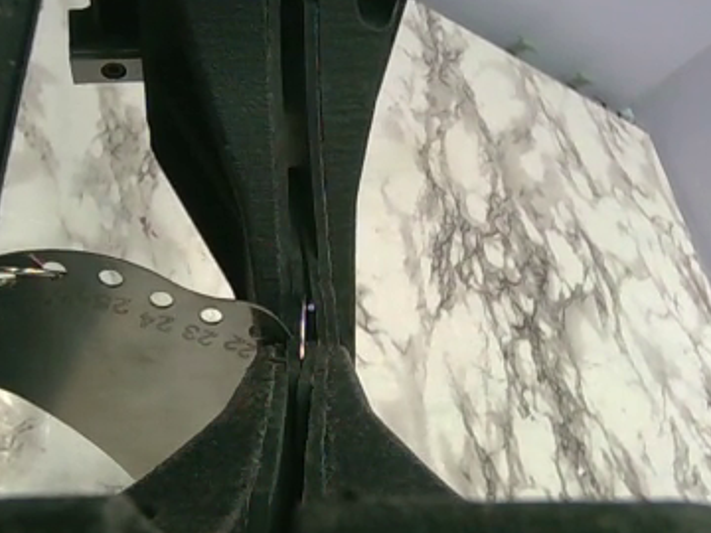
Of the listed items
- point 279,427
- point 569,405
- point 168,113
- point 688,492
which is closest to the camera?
point 279,427

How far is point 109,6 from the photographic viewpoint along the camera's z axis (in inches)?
7.15

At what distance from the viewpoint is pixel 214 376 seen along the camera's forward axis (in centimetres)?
15.1

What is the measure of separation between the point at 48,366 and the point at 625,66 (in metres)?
0.911

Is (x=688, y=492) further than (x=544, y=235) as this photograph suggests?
No

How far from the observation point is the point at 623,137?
893mm

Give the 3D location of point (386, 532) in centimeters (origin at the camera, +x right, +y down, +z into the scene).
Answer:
(0.1, 1.1, 3.2)

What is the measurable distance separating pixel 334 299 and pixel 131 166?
309 mm

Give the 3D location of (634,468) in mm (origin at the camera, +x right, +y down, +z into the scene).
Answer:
(206, 149, 573)

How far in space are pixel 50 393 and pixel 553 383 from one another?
18.33 inches

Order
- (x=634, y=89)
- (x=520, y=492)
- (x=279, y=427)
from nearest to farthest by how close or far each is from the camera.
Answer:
1. (x=279, y=427)
2. (x=520, y=492)
3. (x=634, y=89)

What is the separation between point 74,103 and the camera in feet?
1.411

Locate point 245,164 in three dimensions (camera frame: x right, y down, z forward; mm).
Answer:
(-20, -19, 144)

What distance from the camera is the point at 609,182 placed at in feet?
2.642

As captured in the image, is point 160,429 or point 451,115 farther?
point 451,115

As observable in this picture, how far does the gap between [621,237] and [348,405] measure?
70.0 cm

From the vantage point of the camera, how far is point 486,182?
0.655m

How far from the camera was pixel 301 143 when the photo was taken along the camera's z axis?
0.149m

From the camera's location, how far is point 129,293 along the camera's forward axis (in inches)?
5.71

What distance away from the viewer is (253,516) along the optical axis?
7.1 cm

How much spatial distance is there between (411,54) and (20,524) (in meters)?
0.690
